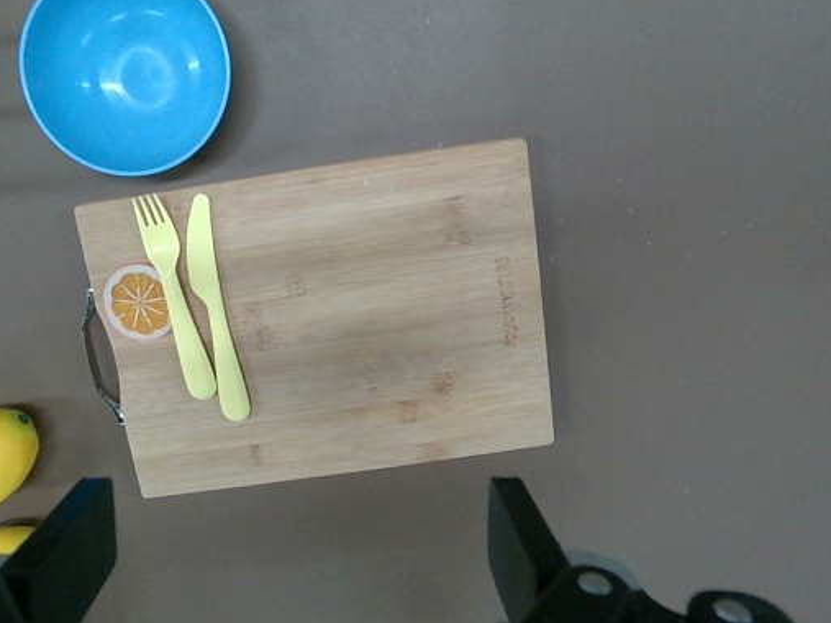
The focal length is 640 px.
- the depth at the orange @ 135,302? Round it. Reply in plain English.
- About 47 cm.
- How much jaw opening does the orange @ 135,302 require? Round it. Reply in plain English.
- It measures about 5 cm.
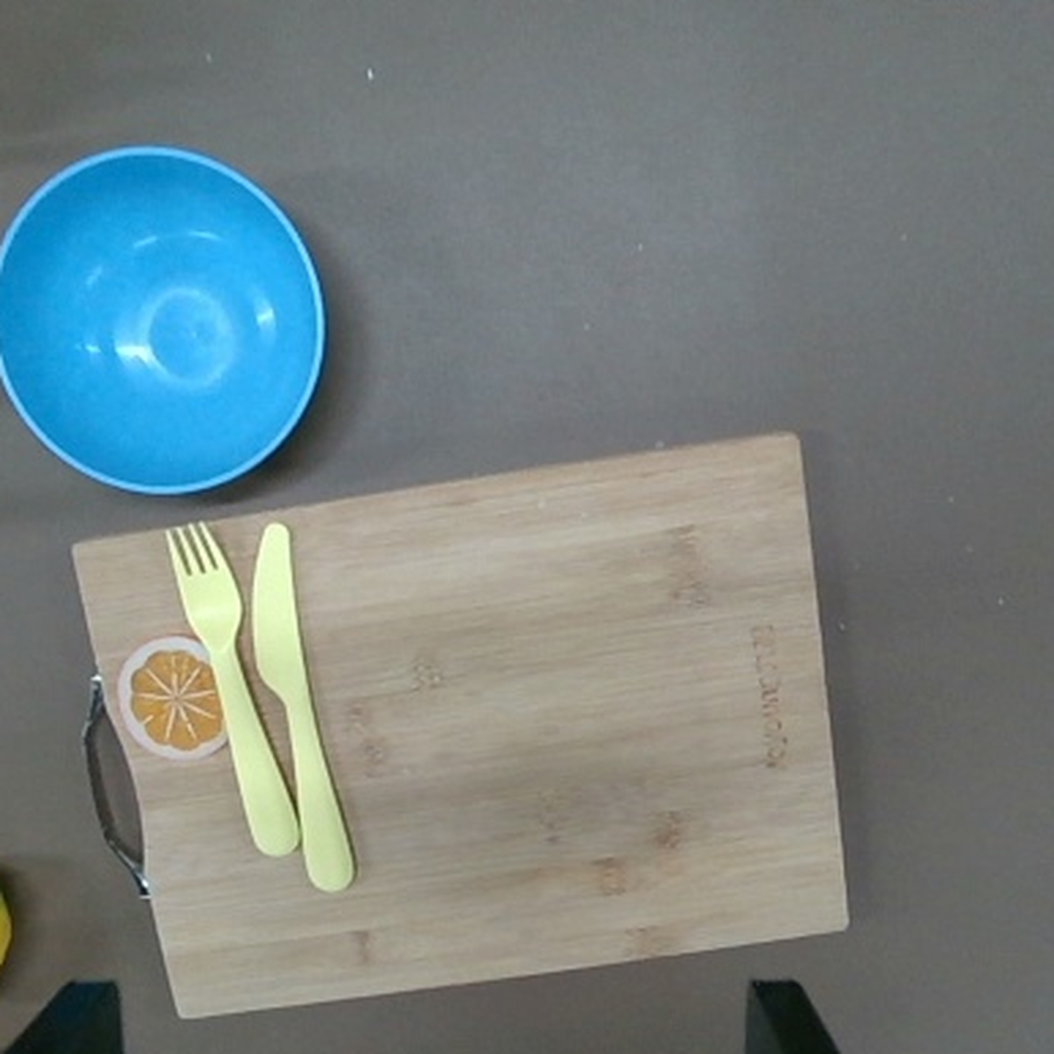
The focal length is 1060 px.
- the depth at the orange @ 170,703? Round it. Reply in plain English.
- About 48 cm.
